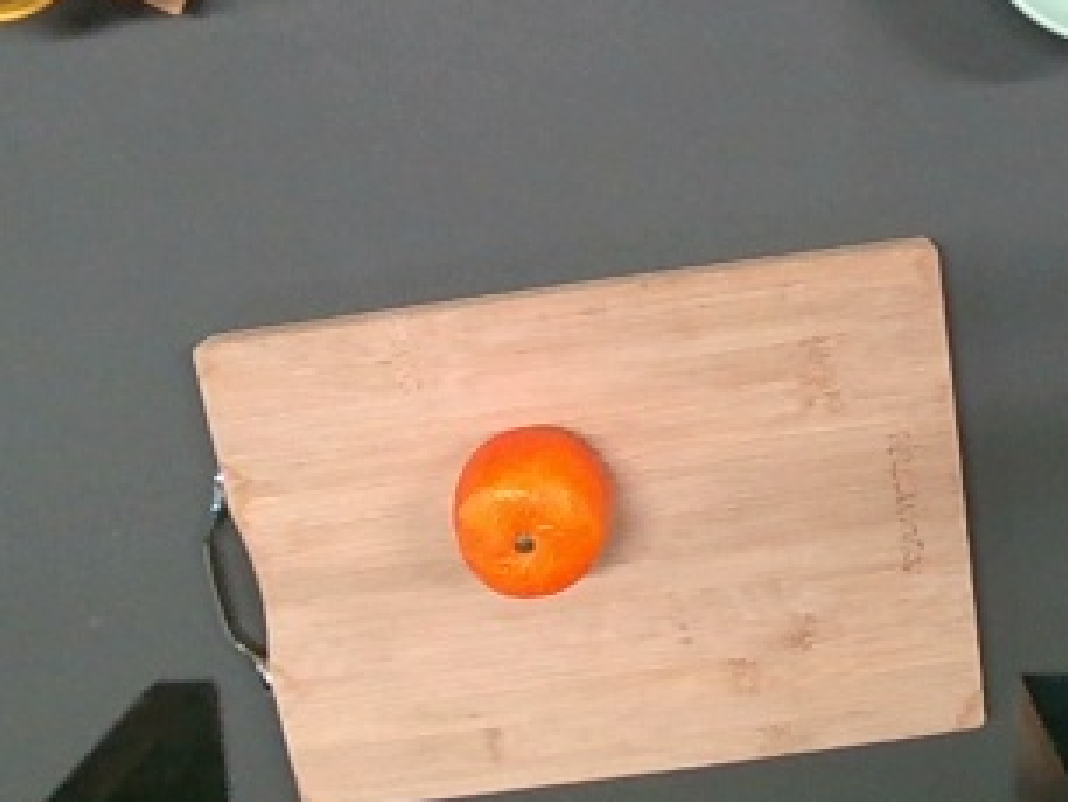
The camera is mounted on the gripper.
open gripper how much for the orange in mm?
67mm
